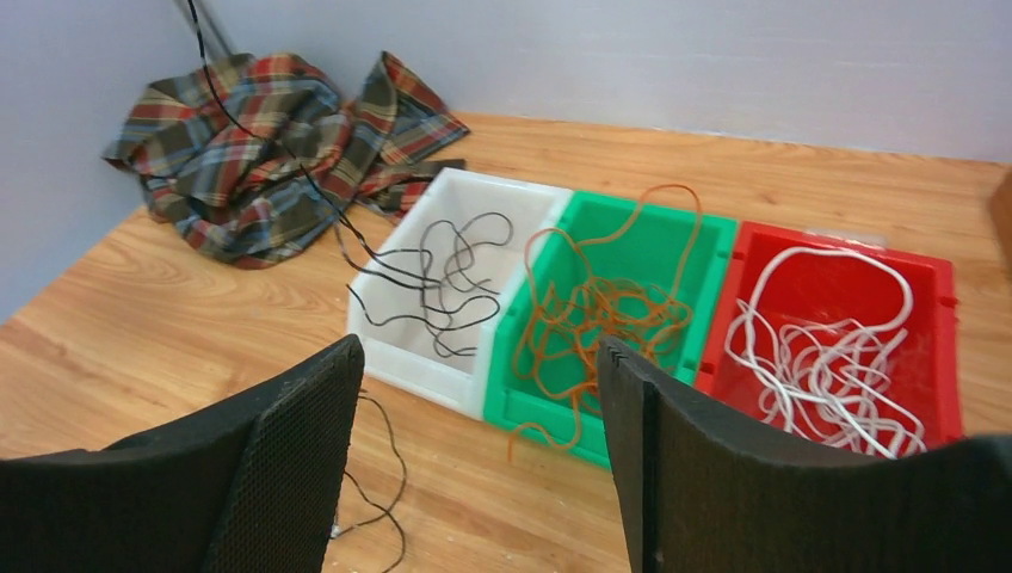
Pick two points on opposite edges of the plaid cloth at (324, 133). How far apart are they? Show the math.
Real span ≈ 37.1 cm
Edge pixels: (144, 198), (434, 94)
Span in the image = √((434 - 144)² + (198 - 94)²) = 308 px
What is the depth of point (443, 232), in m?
0.451
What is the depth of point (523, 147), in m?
0.580
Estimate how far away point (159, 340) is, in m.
0.485
